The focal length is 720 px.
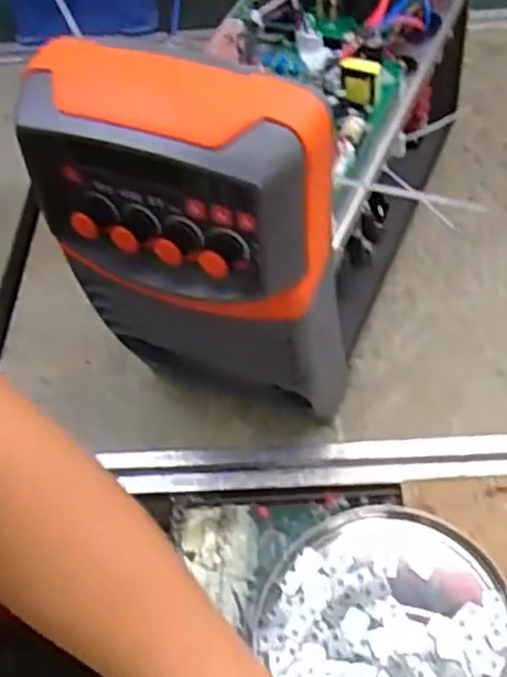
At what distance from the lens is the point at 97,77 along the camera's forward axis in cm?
44.1

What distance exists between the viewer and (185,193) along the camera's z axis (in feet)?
1.448

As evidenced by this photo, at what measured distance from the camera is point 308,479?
632 millimetres

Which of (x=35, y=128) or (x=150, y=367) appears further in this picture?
(x=150, y=367)

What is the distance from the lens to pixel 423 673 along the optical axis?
509 millimetres

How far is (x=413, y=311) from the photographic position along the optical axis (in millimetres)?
714

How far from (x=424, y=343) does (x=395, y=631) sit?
27.2 cm

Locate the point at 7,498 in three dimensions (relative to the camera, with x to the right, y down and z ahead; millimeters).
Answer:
(-103, 67, 314)

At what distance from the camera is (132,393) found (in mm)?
707

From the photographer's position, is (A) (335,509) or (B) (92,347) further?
(B) (92,347)

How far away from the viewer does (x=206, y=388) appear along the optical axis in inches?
26.34

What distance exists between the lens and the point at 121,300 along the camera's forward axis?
1.846 ft

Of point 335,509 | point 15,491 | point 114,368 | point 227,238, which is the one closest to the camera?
point 15,491

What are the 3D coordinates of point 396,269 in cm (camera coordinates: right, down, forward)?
(14.8, -7.1, 73.7)

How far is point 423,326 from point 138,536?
1.437 feet

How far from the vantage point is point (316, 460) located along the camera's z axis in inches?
25.32

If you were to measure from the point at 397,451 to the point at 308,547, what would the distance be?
121 millimetres

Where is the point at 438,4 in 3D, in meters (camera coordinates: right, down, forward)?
(0.167, -0.301, 0.637)

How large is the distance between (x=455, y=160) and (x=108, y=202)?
472 millimetres

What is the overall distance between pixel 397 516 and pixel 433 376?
153 millimetres

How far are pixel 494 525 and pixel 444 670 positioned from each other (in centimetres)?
11.8

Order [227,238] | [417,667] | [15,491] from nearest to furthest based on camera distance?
[15,491] → [227,238] → [417,667]
